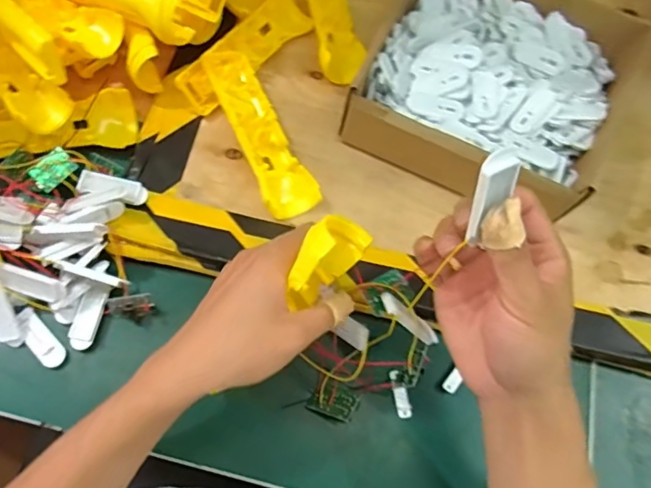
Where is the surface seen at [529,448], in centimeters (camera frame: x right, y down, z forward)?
(11.8, 12.1, 31.4)

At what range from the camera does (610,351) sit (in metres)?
0.450

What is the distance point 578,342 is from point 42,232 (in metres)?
0.445

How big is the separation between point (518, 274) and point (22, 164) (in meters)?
0.402

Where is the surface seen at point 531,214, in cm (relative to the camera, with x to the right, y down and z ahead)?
(11.5, -1.5, 31.4)

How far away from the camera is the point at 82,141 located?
453 mm

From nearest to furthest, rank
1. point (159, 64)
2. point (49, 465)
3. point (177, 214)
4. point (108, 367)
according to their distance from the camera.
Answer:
point (49, 465)
point (108, 367)
point (177, 214)
point (159, 64)

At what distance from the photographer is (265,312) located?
30.7 cm

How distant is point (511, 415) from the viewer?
0.319 m

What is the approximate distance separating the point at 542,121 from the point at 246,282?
0.304 meters

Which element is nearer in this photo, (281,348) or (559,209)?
(281,348)

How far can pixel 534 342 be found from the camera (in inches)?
11.58

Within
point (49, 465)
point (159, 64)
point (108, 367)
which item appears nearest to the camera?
point (49, 465)

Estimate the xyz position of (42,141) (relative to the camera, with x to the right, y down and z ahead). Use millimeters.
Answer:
(-267, -96, 459)

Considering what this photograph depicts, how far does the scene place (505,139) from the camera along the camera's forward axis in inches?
18.19

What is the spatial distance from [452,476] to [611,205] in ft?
0.912

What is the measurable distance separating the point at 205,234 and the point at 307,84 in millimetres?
188

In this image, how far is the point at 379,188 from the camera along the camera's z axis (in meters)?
0.480

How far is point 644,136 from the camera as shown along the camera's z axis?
54.2 cm

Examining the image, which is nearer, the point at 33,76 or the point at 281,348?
the point at 281,348

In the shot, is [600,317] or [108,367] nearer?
[108,367]

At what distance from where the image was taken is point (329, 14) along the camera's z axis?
0.528 m

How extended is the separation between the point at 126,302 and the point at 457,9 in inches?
15.58
